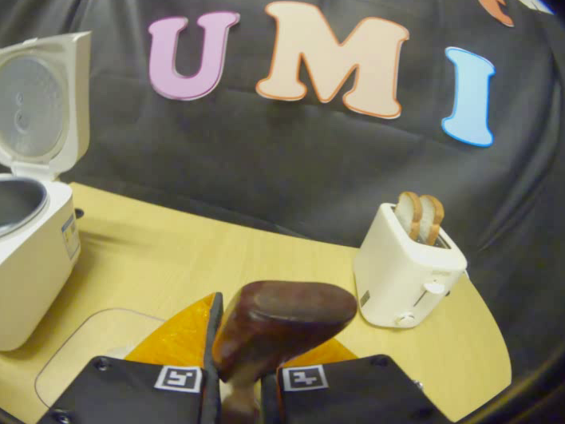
The real-world distance between the surface at (446,174) and the surface at (117,316) is approximately 30.2 in.
The straight-line distance between the surface at (353,51) and the surface at (369,235) is 18.7 in.
A string stretched from the surface at (401,91) to the surface at (354,121) would measure 6.1 in.
The z-distance from the camera to the surface at (117,316) is 10.8 in.
The surface at (446,174) appears at a camera distance of 22.4 in.
